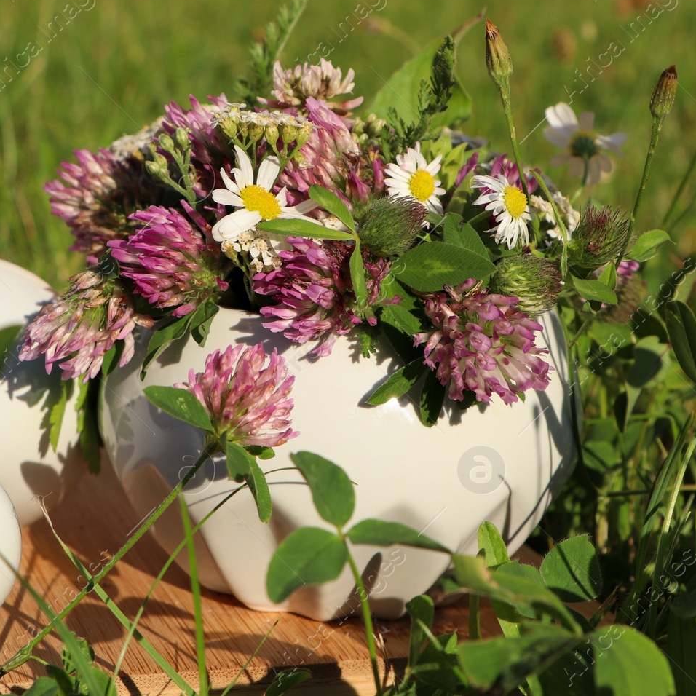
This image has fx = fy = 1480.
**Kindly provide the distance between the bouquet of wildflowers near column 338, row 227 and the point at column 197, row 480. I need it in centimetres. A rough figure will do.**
9 cm

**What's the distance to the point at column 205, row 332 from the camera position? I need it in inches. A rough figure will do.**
17 in

